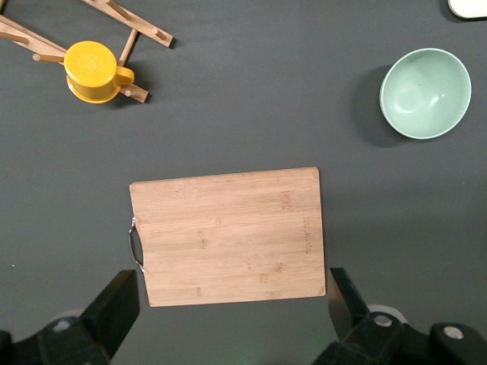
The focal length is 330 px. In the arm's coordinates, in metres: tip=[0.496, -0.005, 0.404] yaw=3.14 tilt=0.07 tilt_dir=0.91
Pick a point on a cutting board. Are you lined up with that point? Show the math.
Cutting board: at (227, 238)
Where the gripper would land: (259, 168)
Offset right in the image ≈ -0.060 m
Offset up in the image ≈ -0.124 m
Image right, in the arm's axes = (cos(yaw), sin(yaw)) = (cos(3.14), sin(3.14)) = (-1.000, 0.002)
Image up, in the arm's axes = (-sin(yaw), cos(yaw)) = (-0.002, -1.000)
Move = offset right × image right + offset up × image up = -0.060 × (-1.000, 0.002) + (-0.124) × (-0.002, -1.000) = (0.060, 0.124) m
New position = tip + move = (0.496, -0.005) + (0.060, 0.124) = (0.556, 0.119) m
Length of the move = √(0.060² + 0.124²) = 0.138 m
Lined up (within 0.02 m)? 0.138 ≥ 0.02, so no
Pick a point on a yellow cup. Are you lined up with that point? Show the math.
Yellow cup: at (96, 78)
Where the gripper would land: (259, 168)
Offset right in the image ≈ -0.220 m
Offset up in the image ≈ 0.146 m
Image right, in the arm's axes = (cos(yaw), sin(yaw)) = (cos(3.14), sin(3.14)) = (-1.000, 0.002)
Image up, in the arm's axes = (-sin(yaw), cos(yaw)) = (-0.002, -1.000)
Move = offset right × image right + offset up × image up = -0.220 × (-1.000, 0.002) + 0.146 × (-0.002, -1.000) = (0.220, -0.146) m
New position = tip + move = (0.496, -0.005) + (0.220, -0.146) = (0.716, -0.151) m
Length of the move = √(0.220² + (-0.146)²) = 0.264 m
Lined up (within 0.02 m)? 0.264 ≥ 0.02, so no
